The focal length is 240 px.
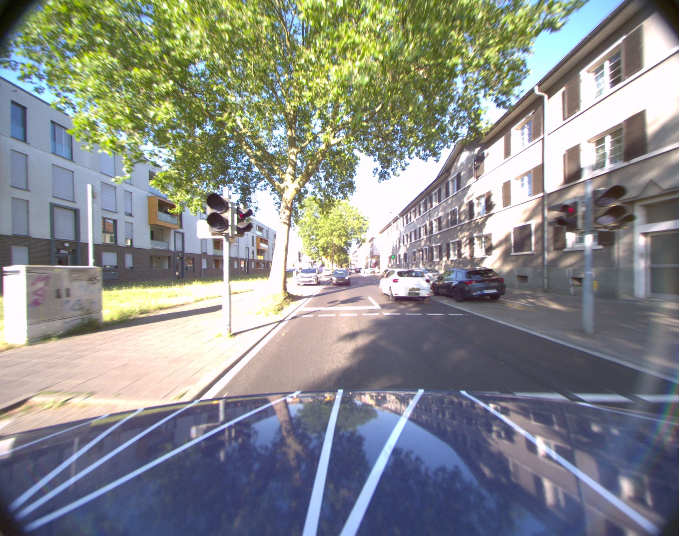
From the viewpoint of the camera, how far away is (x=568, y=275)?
1024cm

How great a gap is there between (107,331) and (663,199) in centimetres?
1618

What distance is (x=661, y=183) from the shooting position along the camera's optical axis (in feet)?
23.9

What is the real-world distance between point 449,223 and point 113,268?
30.0 m

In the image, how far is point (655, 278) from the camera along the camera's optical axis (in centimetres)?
785

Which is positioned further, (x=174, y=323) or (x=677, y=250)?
(x=677, y=250)

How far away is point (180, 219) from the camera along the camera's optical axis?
2959 centimetres

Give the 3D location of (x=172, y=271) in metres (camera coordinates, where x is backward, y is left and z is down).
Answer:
(-27.95, 19.69, 0.10)

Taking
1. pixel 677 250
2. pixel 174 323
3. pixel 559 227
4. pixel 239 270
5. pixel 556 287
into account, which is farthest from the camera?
pixel 239 270

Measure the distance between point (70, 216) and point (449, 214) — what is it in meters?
30.0

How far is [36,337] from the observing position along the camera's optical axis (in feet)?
14.8

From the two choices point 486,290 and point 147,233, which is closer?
point 486,290

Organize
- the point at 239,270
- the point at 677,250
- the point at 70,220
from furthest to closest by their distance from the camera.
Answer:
the point at 239,270, the point at 70,220, the point at 677,250

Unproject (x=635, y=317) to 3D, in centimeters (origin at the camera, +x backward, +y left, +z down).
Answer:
(-681, -840, 133)

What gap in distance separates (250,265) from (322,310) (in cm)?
4585

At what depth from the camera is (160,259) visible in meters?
27.7

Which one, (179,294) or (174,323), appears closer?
(174,323)

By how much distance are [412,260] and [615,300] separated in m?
24.8

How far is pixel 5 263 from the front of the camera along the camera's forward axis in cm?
1409

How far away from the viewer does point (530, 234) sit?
1237 centimetres

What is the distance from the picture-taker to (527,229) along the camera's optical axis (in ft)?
41.1

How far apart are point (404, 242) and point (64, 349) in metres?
36.2

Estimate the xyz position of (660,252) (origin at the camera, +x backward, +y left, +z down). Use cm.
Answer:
(-778, -1041, -61)
